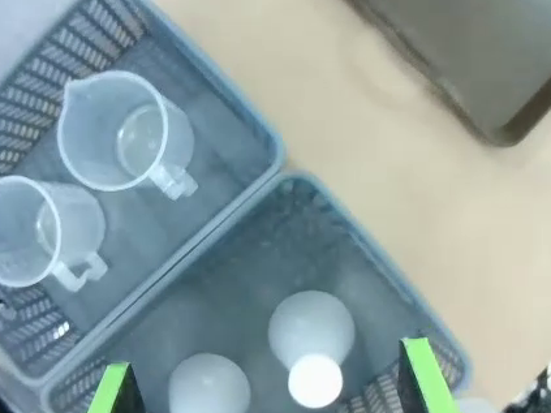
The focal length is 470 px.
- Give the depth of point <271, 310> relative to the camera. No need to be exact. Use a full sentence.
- The scene depth at point <271, 310> is 46cm.
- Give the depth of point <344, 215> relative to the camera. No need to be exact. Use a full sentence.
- The scene depth at point <344, 215> is 34cm.
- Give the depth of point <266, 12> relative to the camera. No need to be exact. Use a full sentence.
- The scene depth at point <266, 12> is 47cm.
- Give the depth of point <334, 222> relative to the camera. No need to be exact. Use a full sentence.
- The scene depth at point <334, 222> is 46cm.
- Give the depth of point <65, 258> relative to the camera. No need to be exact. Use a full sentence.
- The scene depth at point <65, 258> is 38cm.
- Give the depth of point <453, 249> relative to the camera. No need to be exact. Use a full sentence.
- The scene depth at point <453, 249> is 46cm.
